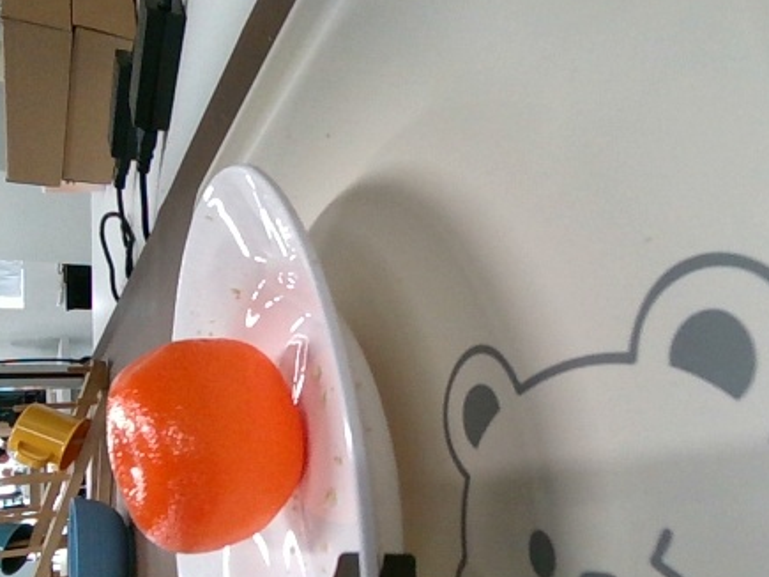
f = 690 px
If the camera panned left, would the plate @ (251, 282)'s distance from the centre of the view grow? -> no
Where, right or left, would the plate @ (251, 282) be in a left-right mirrored copy of the picture? -> right
